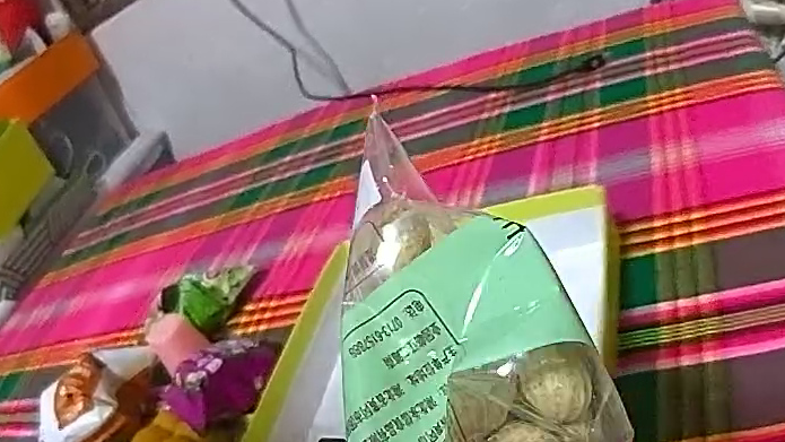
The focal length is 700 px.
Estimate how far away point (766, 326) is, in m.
0.266
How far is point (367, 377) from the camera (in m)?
0.114
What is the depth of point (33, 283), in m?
0.746
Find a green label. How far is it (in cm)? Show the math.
Pixel: (481, 299)
Edge pixels: (345, 432), (546, 257)
Size in pixels = √((546 − 345)² + (432 − 257)²) = 267 px
True size ≈ 4.4 cm
Depth = focal length × true size ÷ size in pixels = 700 × 4.4 ÷ 267 = 11.5 cm
